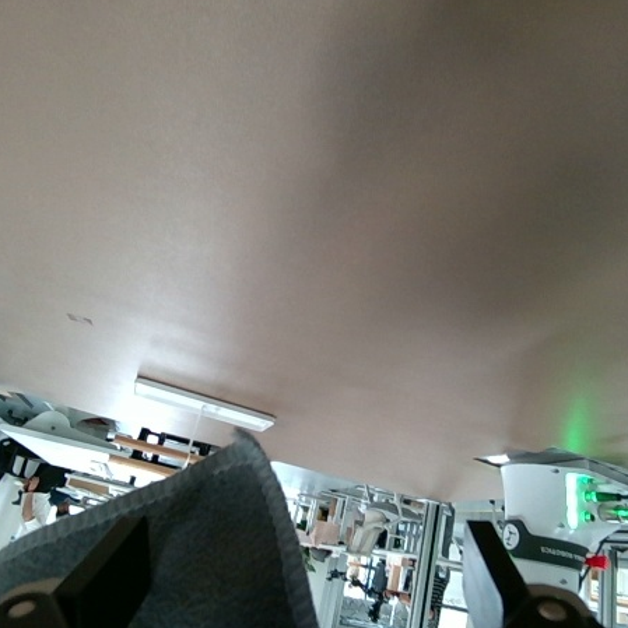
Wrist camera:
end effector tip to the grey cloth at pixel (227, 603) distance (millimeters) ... 31
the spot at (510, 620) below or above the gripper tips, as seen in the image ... below
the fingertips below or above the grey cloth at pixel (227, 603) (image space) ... above
